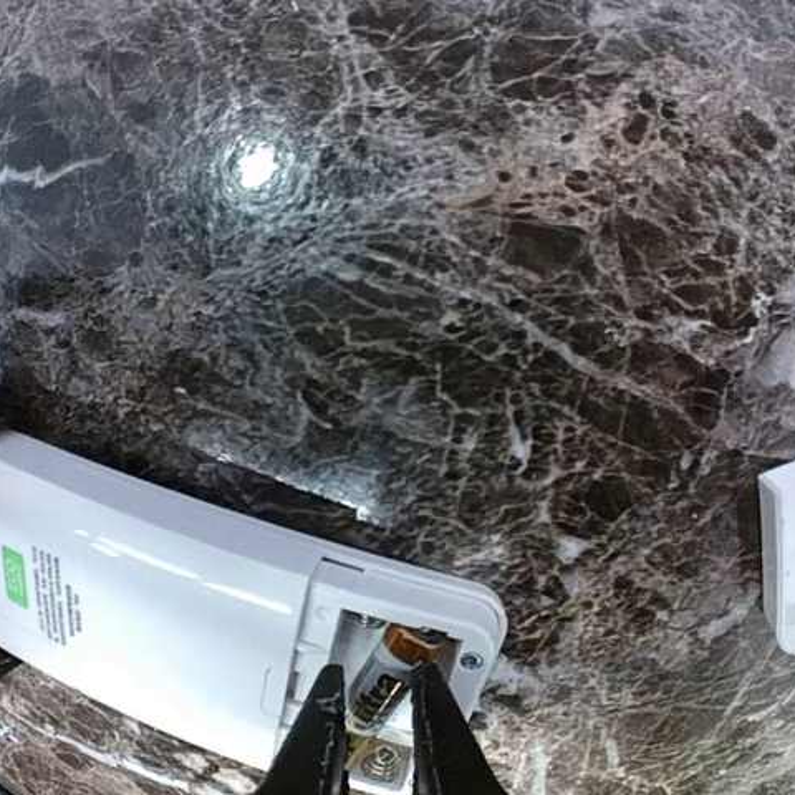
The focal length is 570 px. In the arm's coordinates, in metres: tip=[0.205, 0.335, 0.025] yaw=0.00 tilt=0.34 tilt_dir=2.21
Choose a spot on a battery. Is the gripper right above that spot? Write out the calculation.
Battery: pixel (380, 686)
Spot straight below the gripper: (394, 643)
Offset right in the image ≈ 0.002 m
Offset up in the image ≈ 0.008 m (measured parallel to the ground, though from here the point appears below the landing spot)
Image right, in the arm's axes = (cos(yaw), sin(yaw)) = (cos(0.00), sin(0.00)) = (1.000, 0.000)
Image up, in the arm's axes = (-sin(yaw), cos(yaw)) = (0.000, 1.000)
Move = offset right × image right + offset up × image up = 0.002 × (1.000, 0.000) + 0.008 × (0.000, 1.000) = (0.002, 0.008) m
New position = tip + move = (0.205, 0.335) + (0.002, 0.008) = (0.207, 0.343) m
Distance to move = √(0.002² + 0.008²) = 0.008 m
Lined up (within 0.02 m)? 0.008 < 0.02, so yes
